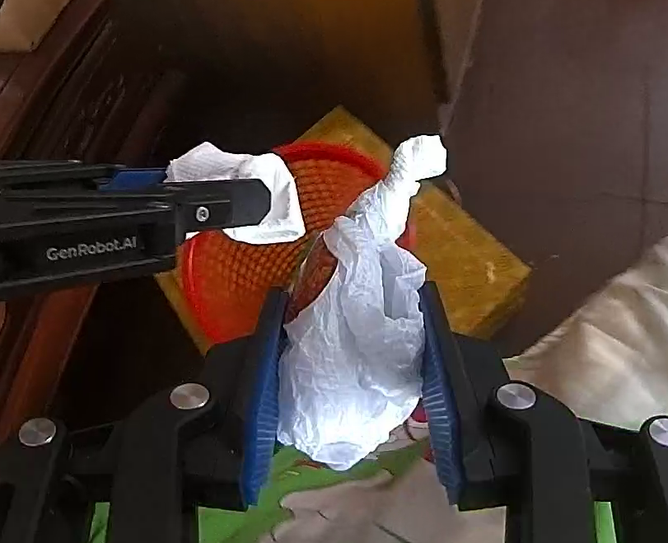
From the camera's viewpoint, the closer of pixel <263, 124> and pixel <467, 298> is pixel <467, 298>.
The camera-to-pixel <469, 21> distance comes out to 30.7 in.
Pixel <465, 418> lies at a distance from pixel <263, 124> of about 35.3 in.
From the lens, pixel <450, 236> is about 23.0 in away.
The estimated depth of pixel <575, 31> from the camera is 32.0 in.
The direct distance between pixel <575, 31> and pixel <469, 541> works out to 37.5 in.
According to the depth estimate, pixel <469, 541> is 5.8 in from the camera.
